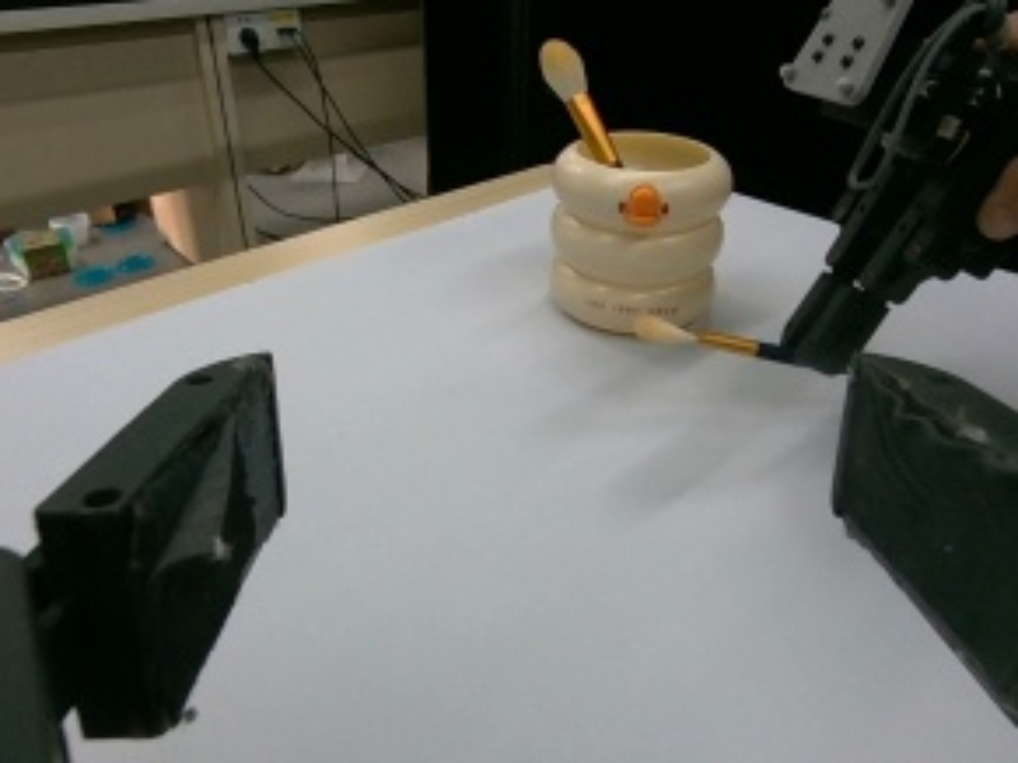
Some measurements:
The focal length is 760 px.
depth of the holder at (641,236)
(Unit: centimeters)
Somewhere near 41.0cm.

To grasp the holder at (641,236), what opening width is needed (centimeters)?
Maybe 9.7cm.

